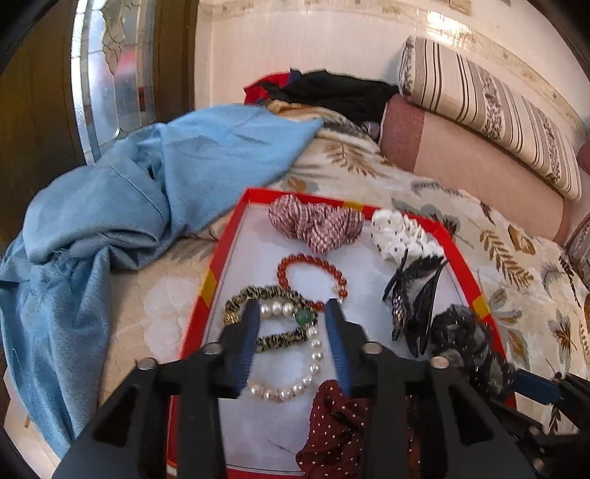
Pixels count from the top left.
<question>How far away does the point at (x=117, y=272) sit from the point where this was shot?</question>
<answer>17.3 centimeters</answer>
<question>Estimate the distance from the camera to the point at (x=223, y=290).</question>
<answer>17.7 centimeters</answer>
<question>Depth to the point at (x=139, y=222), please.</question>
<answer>16.7 centimeters</answer>
